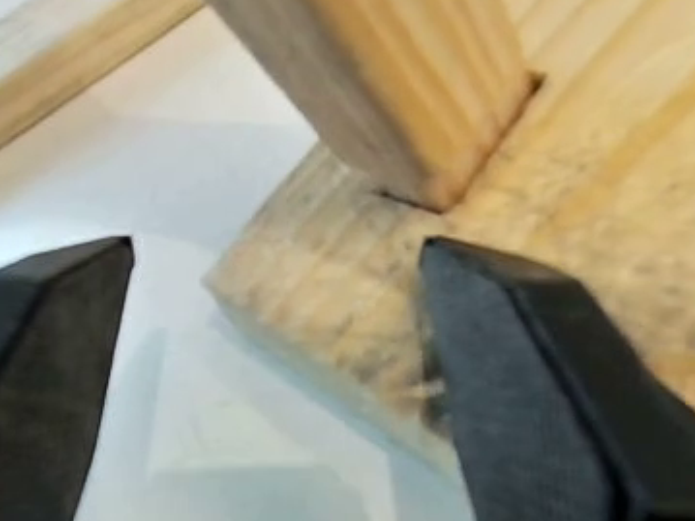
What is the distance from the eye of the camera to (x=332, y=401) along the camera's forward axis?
0.110 metres

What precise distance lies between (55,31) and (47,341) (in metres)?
0.150

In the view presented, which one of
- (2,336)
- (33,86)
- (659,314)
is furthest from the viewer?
(33,86)

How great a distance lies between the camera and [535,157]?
0.362 ft

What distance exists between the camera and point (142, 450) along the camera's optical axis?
0.114 m

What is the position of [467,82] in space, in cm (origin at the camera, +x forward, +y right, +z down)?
(10.4, 2.0, -3.1)

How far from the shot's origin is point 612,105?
0.364 feet

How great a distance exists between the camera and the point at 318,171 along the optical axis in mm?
124

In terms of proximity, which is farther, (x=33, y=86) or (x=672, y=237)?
(x=33, y=86)

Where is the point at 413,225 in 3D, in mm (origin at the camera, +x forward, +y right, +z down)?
(111, 12, -7)

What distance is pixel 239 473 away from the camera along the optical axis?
108 millimetres

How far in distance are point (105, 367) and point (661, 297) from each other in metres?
0.083

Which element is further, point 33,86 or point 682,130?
point 33,86

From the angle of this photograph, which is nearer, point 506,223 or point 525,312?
point 525,312

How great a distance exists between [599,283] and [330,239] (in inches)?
1.79

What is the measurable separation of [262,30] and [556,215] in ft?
0.187

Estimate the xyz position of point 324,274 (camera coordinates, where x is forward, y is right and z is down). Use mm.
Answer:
(112, -5, 3)

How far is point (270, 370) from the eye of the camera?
4.55 inches

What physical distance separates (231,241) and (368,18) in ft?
0.216

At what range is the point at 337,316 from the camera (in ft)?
0.351

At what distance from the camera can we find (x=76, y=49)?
17.6 cm

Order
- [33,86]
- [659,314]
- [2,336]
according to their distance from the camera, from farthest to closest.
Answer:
[33,86]
[659,314]
[2,336]
